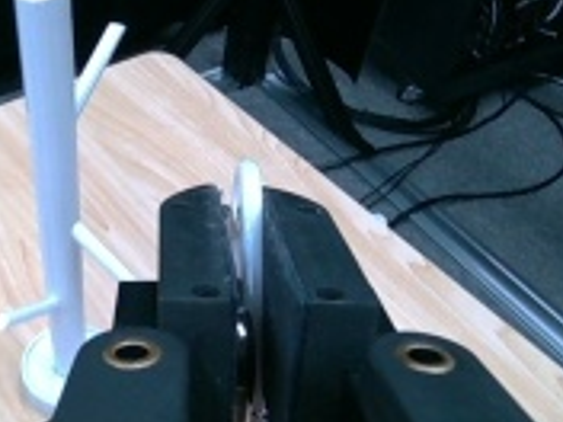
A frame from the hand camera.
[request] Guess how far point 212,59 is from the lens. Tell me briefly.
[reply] Approximately 1825 millimeters.
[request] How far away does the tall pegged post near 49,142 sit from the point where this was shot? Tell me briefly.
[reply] Approximately 271 millimeters.
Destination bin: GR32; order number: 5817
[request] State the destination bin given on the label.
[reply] GR32
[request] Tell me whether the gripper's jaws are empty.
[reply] No, a thin, pale object is held between them.
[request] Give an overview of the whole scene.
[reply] A light wood-grain tabletop fills much of the view, with a white pegged stand on the left and black gripper jaws in the foreground. Beyond the table's edge, dark cables lie on a grey floor near a metal rail and some dark equipment.
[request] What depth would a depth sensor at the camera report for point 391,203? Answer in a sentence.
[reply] It's roughly 1542 millimeters from the lens.
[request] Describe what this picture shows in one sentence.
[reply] A black gripper holds a thin, pale, rounded object edge-on above a wood-grain table, near a white stand with pegs.
